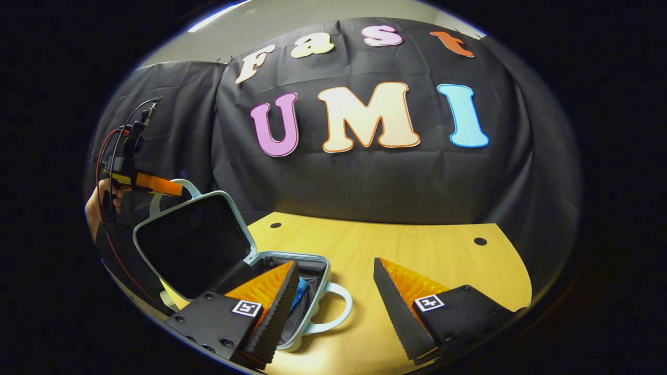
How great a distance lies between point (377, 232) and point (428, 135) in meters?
0.467

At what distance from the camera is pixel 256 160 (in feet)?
2.630

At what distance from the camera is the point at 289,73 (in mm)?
593

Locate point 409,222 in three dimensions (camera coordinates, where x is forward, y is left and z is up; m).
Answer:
(0.635, -0.318, -0.146)

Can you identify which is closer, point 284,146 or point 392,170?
point 392,170

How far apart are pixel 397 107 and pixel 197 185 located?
1.142 metres

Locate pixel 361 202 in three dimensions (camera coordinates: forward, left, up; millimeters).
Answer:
(683, -116, -52)

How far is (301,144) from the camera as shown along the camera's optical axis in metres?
0.683

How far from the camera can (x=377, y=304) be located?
29.1 cm

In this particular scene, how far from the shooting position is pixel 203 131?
729 millimetres

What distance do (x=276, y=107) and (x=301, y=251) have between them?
0.719 meters

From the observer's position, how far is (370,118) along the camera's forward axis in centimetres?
56.0

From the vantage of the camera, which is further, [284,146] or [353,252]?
[284,146]

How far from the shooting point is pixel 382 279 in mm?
116

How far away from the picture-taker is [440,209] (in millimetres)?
567

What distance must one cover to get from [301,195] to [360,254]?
42.8 cm

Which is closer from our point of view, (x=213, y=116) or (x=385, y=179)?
(x=385, y=179)
